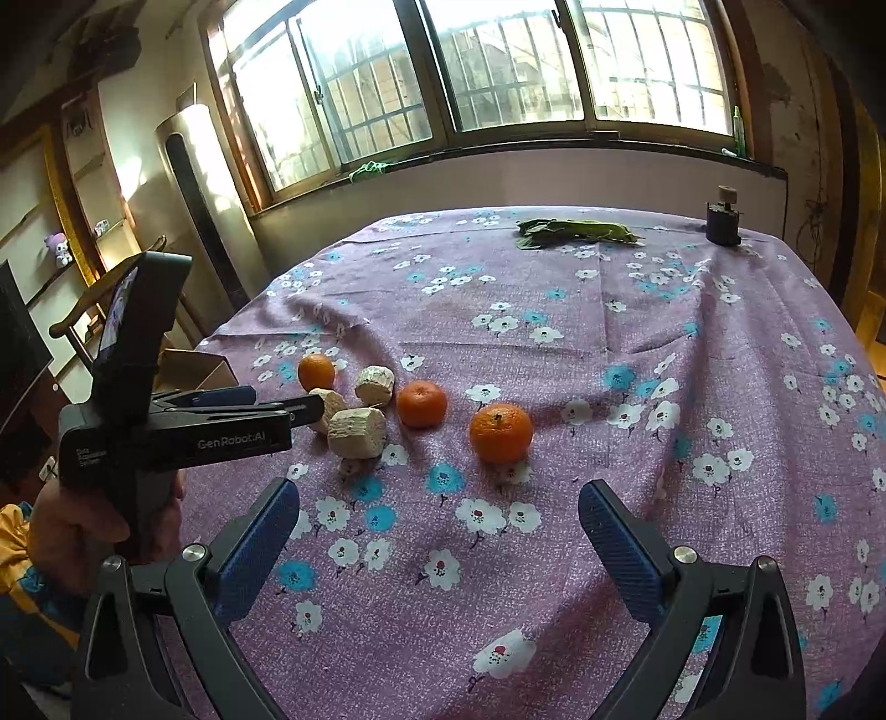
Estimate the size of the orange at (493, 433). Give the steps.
Real size ≈ 3.7 cm
Edges: (469, 433), (532, 433)
Size in the image = 532 − 469 = 63 px
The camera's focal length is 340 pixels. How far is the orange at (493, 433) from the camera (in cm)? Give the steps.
Distance from the camera = focal length × real size / size in the image = 340 × 3.7 / 63 = 20.0 cm
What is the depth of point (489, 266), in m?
0.416
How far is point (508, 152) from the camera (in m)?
1.027
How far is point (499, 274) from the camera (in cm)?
39.2
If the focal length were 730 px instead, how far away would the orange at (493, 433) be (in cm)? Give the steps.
Distance from the camera = focal length × real size / size in the image = 730 × 3.7 / 63 = 42.9 cm
